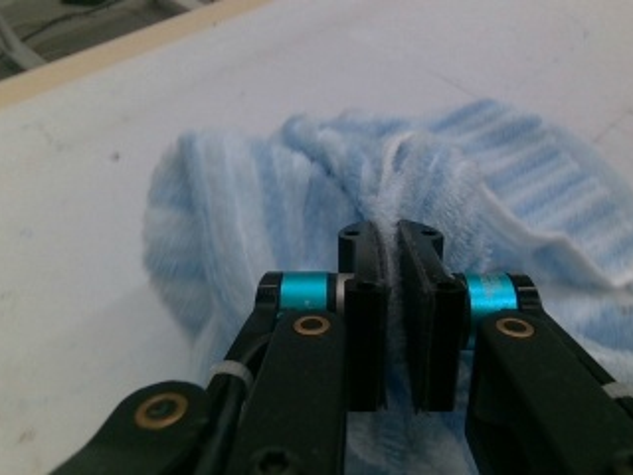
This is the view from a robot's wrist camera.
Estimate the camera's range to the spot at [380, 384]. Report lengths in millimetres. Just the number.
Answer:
84
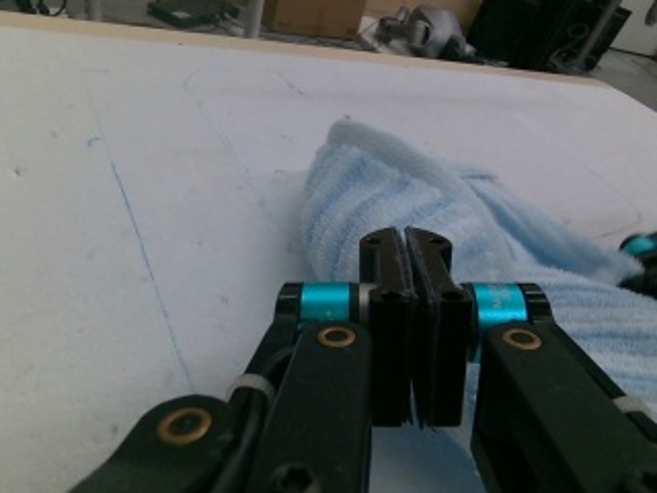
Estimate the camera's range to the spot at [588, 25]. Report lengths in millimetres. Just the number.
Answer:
3022
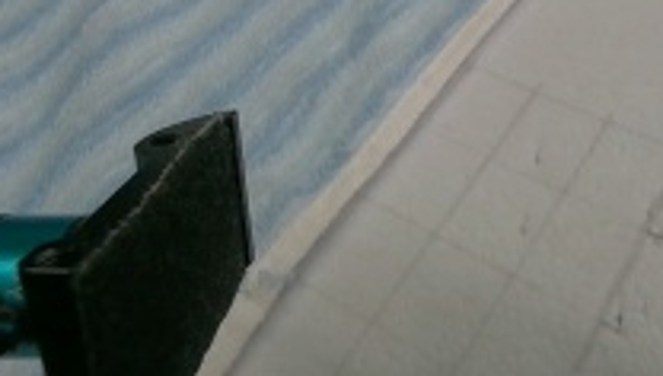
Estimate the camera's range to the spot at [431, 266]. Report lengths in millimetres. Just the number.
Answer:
148
